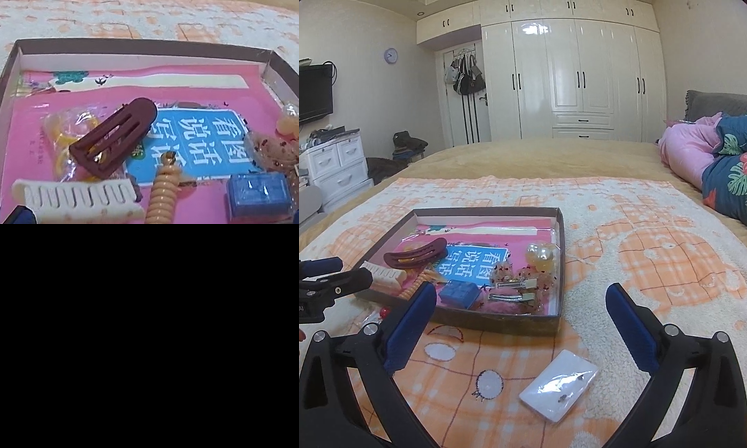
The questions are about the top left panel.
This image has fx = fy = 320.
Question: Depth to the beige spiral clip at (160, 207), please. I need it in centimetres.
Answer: 19.7

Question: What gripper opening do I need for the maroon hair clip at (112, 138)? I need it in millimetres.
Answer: 32

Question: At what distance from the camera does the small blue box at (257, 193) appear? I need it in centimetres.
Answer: 20.6

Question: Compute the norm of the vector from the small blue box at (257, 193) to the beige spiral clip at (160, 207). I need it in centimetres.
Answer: 6.6

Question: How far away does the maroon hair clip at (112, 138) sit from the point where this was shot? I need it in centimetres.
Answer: 22.6

